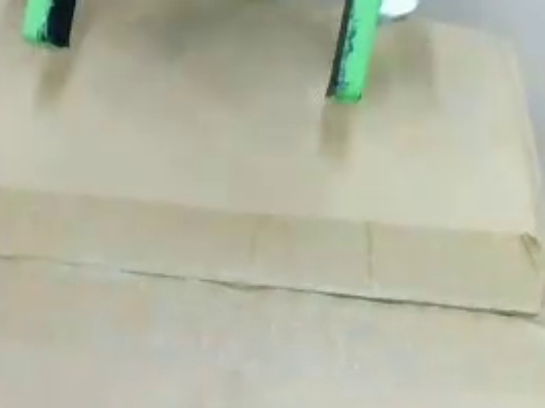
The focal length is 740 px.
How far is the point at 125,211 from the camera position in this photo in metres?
0.206

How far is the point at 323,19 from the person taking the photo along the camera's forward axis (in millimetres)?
260

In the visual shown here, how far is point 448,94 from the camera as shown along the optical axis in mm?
245

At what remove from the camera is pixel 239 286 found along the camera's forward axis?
19.7 centimetres

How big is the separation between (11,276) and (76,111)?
0.196 feet

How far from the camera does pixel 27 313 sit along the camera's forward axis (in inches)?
7.32

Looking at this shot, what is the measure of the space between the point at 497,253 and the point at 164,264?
96 millimetres

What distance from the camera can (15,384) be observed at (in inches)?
6.87

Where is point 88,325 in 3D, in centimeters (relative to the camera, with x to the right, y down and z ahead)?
(-4.7, 3.1, 18.6)

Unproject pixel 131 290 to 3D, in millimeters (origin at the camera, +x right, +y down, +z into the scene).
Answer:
(-37, 23, 193)

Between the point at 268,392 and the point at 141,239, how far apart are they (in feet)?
0.182

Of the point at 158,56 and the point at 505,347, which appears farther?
the point at 158,56

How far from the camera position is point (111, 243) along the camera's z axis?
20.0 cm

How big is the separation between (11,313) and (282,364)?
0.238 ft

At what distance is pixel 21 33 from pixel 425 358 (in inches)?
6.65

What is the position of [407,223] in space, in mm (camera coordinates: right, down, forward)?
(39, 5, 214)

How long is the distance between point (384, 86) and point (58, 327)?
131 millimetres

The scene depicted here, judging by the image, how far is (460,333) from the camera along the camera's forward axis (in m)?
0.196

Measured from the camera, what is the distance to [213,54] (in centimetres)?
24.4
